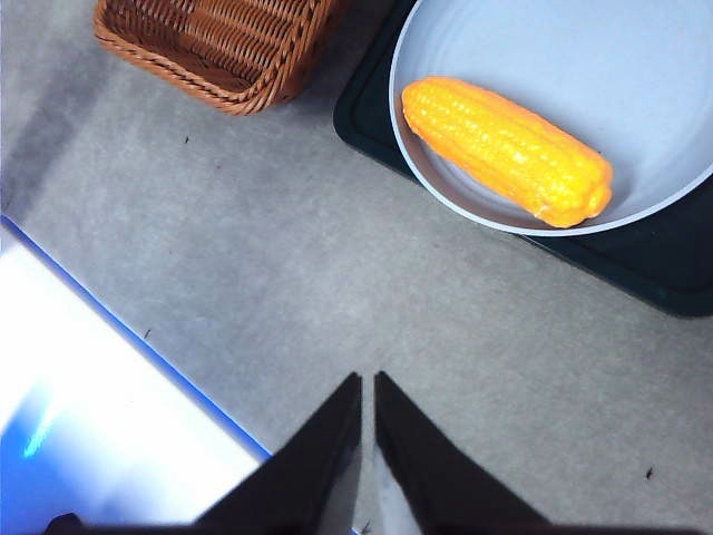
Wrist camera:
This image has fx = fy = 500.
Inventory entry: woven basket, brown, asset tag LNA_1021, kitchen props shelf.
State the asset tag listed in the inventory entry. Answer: The asset tag listed is LNA_1021.
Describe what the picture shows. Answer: A yellow-orange ear of corn lies on a light blue-grey plate over a dark tray, with a brown woven basket nearby on a grey surface and dark gripper fingers at the bottom edge.
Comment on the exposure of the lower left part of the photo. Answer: The lower left is very bright, with a white and blue surface that looks overexposed.
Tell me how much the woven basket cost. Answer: The photo can't tell me what the basket cost.
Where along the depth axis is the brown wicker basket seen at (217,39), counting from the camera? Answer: 41.1 cm
